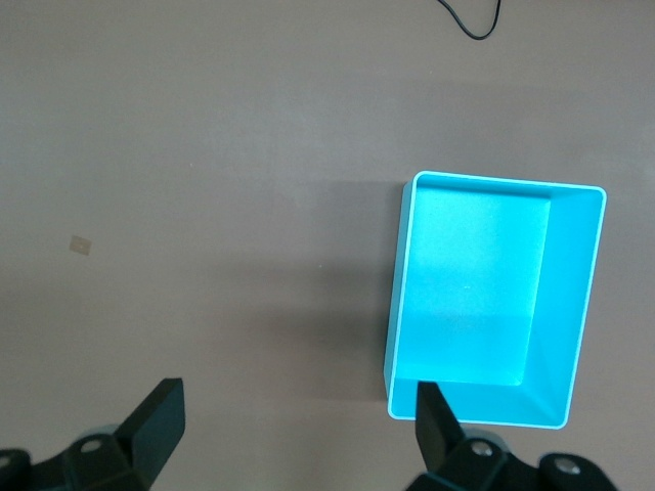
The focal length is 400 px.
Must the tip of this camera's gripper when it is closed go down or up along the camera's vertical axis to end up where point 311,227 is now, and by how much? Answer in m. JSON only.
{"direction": "up", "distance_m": 0.088}

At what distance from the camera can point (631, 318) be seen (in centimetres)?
60.9

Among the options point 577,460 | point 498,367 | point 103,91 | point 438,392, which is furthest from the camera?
point 498,367

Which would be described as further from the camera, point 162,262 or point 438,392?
point 162,262

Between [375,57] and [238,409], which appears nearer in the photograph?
[375,57]

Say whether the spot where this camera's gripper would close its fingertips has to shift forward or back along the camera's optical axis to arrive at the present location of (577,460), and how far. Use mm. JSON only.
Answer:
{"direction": "back", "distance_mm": 67}

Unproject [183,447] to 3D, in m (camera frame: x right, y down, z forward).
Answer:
(-0.230, 0.316, 0.618)

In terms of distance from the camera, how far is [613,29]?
56.2 centimetres

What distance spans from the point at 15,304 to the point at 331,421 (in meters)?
0.51

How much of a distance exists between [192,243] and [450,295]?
392 mm

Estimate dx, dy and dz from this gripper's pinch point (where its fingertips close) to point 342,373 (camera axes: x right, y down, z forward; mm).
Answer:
(30, 136, 446)

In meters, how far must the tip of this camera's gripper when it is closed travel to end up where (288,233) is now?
0.43

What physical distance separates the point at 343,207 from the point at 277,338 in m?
0.22

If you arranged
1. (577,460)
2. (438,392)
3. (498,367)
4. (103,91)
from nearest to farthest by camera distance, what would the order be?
(577,460), (438,392), (103,91), (498,367)

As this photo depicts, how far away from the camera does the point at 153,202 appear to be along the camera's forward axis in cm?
57.5

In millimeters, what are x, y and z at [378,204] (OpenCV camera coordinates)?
(70, -63, 582)

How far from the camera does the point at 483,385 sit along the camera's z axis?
1.999 feet

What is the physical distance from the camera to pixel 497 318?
1.977 feet

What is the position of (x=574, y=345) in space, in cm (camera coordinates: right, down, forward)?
(31.7, 12.7, 50.9)

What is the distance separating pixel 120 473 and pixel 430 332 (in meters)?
0.55

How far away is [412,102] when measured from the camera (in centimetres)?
56.7

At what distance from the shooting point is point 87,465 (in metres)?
0.10

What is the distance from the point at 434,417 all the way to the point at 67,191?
2.052ft

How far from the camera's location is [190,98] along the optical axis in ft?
1.84

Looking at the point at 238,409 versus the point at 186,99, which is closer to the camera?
the point at 186,99

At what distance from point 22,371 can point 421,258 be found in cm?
63.0

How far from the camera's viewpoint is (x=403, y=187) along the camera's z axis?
58.0 centimetres
